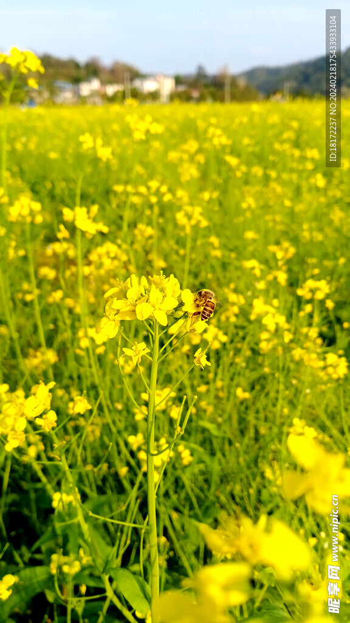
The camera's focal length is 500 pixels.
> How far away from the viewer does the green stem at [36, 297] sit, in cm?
57.0 cm
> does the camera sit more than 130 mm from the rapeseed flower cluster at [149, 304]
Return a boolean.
true
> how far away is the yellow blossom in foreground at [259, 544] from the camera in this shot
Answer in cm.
20.3 cm
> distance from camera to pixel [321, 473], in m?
0.223 m
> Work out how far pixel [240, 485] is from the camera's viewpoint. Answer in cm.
49.2 cm
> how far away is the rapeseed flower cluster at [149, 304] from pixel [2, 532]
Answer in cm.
33.3 cm
